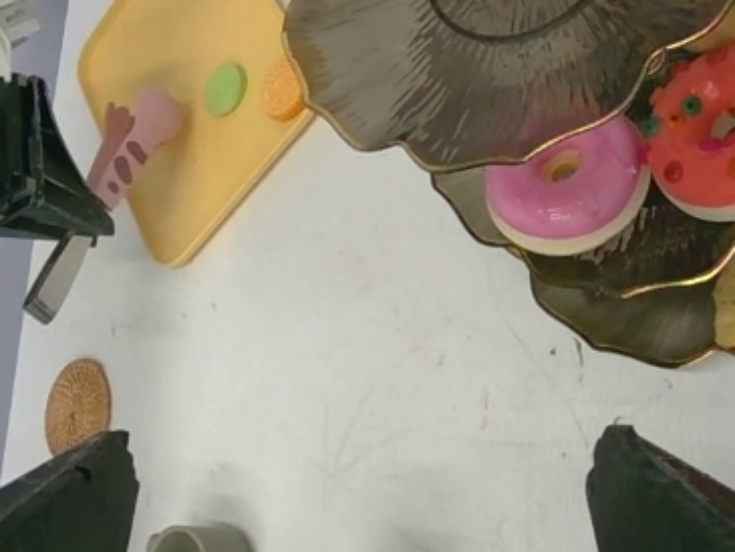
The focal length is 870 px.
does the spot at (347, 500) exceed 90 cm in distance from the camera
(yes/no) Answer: No
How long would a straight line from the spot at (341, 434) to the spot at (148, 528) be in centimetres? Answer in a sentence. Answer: The segment joining the spot at (341, 434) and the spot at (148, 528) has a length of 21.5 cm.
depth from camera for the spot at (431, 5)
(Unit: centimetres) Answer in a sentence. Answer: Seen from the camera, the spot at (431, 5) lies at a depth of 29.8 cm.
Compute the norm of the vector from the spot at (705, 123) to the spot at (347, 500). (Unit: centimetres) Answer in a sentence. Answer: The 3D distance between the spot at (705, 123) and the spot at (347, 500) comes to 35.1 cm.
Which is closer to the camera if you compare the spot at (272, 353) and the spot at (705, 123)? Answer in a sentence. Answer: Between the spot at (272, 353) and the spot at (705, 123), the one that comes first in depth is the spot at (705, 123).
